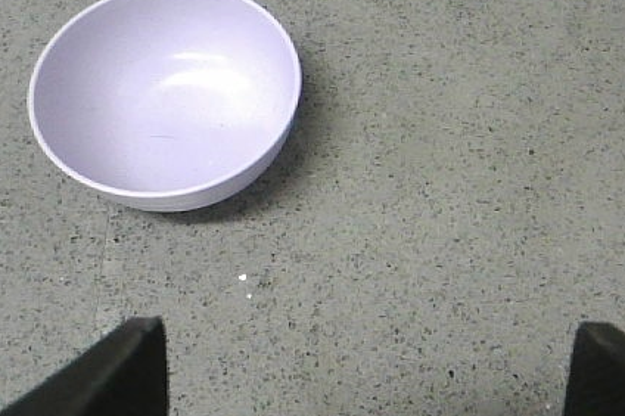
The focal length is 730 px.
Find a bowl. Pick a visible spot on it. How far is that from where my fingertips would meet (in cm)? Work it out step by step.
Where the fingertips would meet: at (373, 373), depth ≈ 12.0 cm
Bowl: at (162, 96), depth ≈ 41.7 cm
Ahead = object depth - fingertip depth = 41.7 - 12.0 = 29.7 cm
Right of the fingertips ≈ -12.0 cm
Down from the fingertips ≈ -8.4 cm
Straight-line distance = √(ahead² + right² + down²) = √(29.7² + (-12.0)² + (-8.4)²) = 33.1 cm
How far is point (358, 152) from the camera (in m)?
0.418
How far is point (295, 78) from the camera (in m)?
0.372
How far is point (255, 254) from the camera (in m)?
0.386
